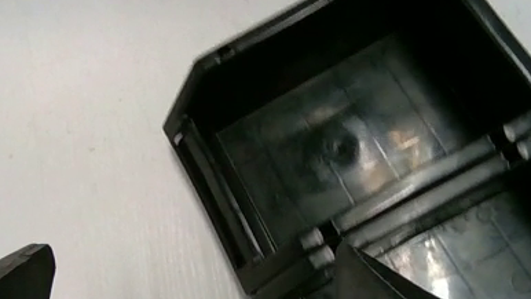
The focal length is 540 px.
**If this image were projected onto a see-through screen, is the black tray seen at (x=389, y=81) on the right or left for viewers on the projector's side?
a. right
b. left**
a

**To get the black tray seen at (x=389, y=81) out of the picture by the shortest sideways route, do I slide it right or left?
a. left
b. right**
b

